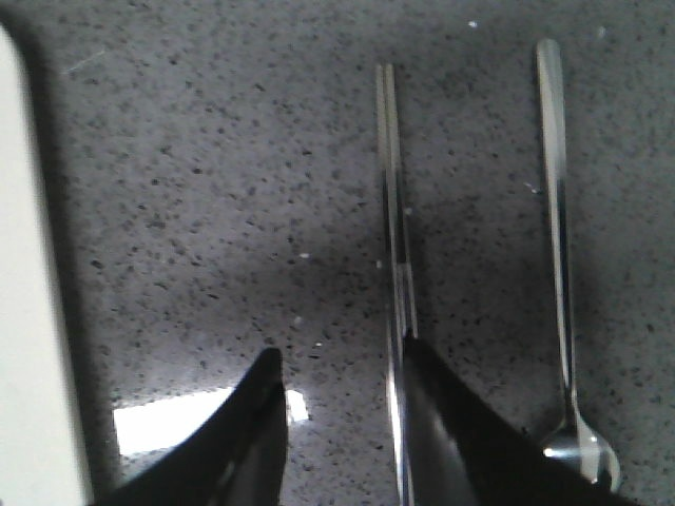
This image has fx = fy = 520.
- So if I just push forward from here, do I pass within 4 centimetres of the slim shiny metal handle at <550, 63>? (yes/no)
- No.
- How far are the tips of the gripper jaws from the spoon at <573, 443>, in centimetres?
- The Euclidean distance from the gripper fingertips to the spoon at <573, 443> is 12 centimetres.
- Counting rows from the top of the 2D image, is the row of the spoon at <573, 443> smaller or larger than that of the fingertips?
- The row number is larger for the spoon at <573, 443>.
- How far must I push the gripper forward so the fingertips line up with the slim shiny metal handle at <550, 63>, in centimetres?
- Depth-wise, along the approach, the slim shiny metal handle at <550, 63> lies in front of the fingers by 11 centimetres.
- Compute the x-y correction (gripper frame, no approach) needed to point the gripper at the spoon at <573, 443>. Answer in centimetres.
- To center the spoon at <573, 443> on the tool axis, the gripper moves 8 centimetres to the right and 6 centimetres down.
